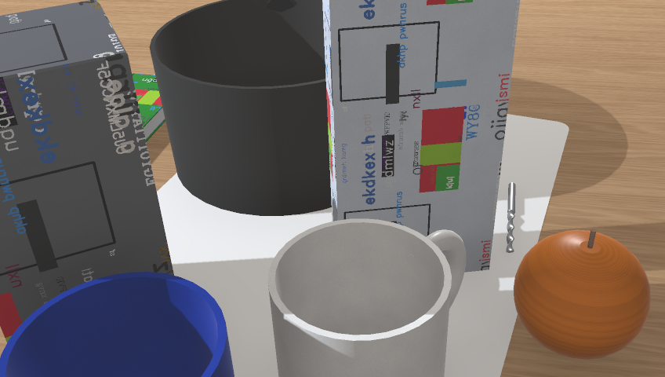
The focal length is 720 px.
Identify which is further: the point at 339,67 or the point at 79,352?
the point at 339,67

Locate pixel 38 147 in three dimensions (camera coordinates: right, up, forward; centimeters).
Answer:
(-10.8, 1.5, 26.2)

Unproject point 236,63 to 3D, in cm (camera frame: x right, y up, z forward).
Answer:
(-7.8, 10.1, 58.0)

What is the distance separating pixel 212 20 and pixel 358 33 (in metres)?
0.250

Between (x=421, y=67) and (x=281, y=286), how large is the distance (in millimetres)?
125

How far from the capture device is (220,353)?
243mm

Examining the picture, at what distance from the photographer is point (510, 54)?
347 mm

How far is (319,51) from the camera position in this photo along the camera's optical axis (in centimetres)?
58.1

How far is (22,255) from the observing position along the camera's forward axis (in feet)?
0.923

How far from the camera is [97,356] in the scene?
11.46 inches

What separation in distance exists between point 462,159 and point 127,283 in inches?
7.34

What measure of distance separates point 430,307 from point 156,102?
0.347 meters

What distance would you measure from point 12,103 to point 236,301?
7.67 inches

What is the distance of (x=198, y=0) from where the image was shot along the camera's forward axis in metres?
0.836

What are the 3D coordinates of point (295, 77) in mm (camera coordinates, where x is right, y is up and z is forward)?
(-31, 93, 598)

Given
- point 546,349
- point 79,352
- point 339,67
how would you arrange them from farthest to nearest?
point 546,349
point 339,67
point 79,352

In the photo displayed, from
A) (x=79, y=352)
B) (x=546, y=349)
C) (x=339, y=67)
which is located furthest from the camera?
(x=546, y=349)

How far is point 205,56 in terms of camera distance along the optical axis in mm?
559

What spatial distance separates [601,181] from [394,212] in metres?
0.188

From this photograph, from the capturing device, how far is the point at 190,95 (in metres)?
0.442

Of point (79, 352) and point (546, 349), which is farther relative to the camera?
point (546, 349)

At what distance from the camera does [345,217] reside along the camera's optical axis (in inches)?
15.38

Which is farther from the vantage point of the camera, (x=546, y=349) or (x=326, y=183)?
(x=326, y=183)
